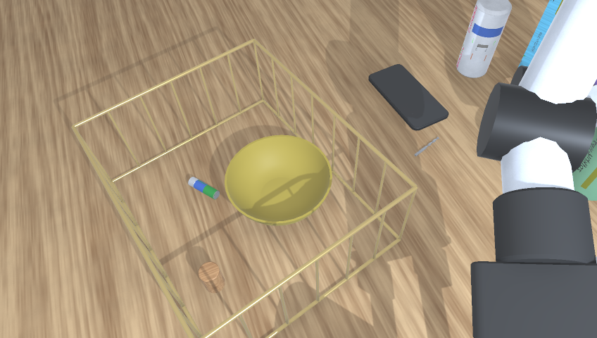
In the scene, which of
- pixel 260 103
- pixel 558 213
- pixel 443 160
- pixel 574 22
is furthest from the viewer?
pixel 260 103

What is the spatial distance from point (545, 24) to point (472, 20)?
10.5 cm

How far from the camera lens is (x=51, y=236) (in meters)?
0.61

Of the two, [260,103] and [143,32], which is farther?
[143,32]

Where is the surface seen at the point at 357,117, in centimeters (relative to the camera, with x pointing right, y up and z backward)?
(10.0, 8.7, -72.2)

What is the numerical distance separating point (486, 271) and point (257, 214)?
0.33 m

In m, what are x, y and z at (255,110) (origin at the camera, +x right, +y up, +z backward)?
(-0.075, 0.100, -0.742)

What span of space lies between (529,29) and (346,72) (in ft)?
1.24

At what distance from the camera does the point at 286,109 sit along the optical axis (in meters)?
0.74

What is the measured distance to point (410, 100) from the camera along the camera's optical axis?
729mm

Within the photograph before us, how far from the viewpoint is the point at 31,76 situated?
2.694 feet

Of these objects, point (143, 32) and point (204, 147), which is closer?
point (204, 147)

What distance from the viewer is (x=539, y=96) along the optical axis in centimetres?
38.2

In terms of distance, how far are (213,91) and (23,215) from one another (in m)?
0.36

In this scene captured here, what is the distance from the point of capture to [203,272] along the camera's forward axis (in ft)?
1.73

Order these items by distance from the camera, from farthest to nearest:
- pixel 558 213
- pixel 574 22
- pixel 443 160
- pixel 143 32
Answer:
pixel 143 32 → pixel 443 160 → pixel 574 22 → pixel 558 213

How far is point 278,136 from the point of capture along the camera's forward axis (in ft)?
2.10

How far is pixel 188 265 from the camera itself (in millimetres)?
579

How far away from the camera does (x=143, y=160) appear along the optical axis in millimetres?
689

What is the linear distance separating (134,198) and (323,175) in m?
0.28

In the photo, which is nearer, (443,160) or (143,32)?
(443,160)

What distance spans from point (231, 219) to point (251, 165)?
0.09m

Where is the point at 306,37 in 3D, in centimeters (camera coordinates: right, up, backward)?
(1.6, 26.0, -85.3)
